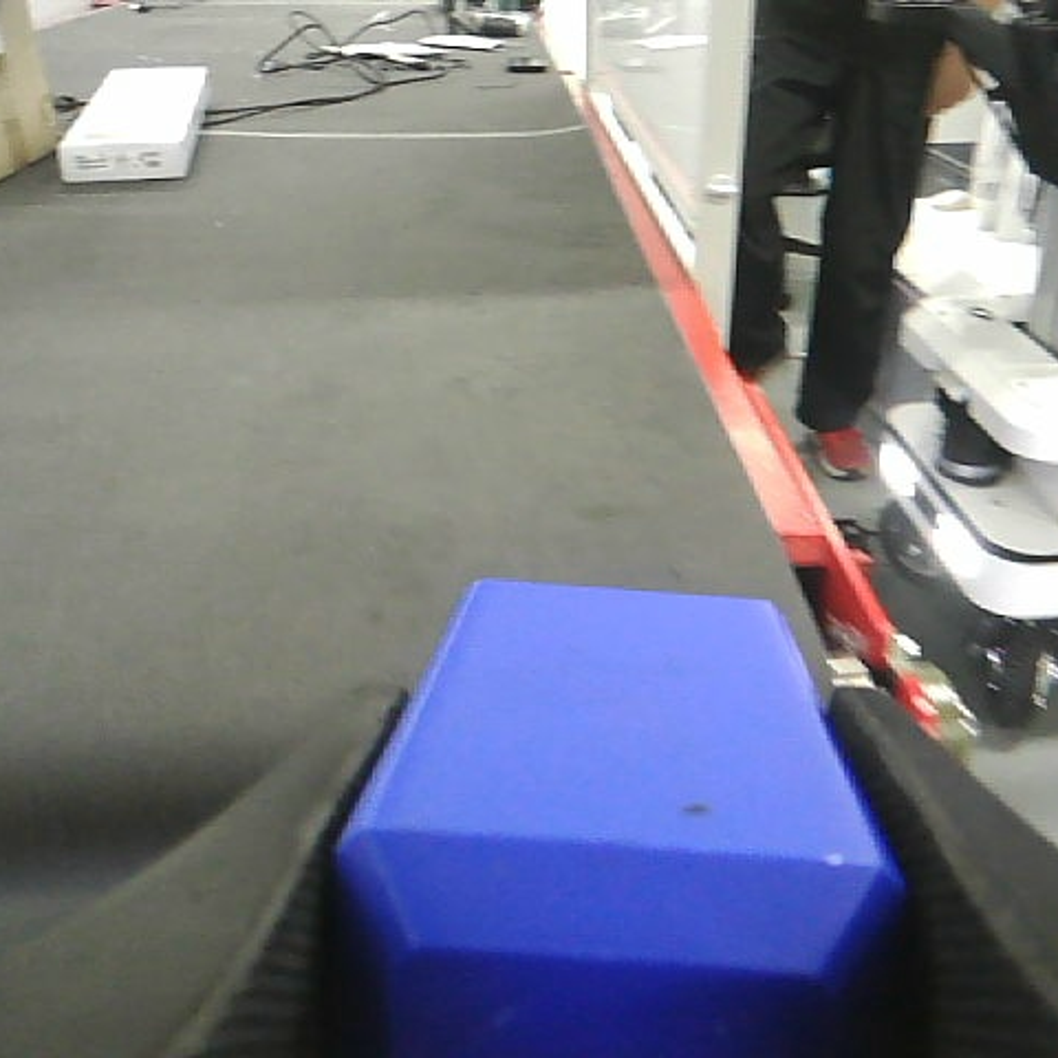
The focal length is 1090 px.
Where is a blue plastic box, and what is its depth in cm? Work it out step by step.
Pixel: (611, 849)
Endpoints: (351, 819), (871, 819)
Span in the image = 871 − 351 = 520 px
True span ≈ 4.4 cm
Distance from the camera = focal length × true span / span in the image = 1090 × 4.4 / 520 = 9.2 cm
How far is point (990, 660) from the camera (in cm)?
165.8
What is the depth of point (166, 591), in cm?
58.7
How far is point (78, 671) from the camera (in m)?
0.530
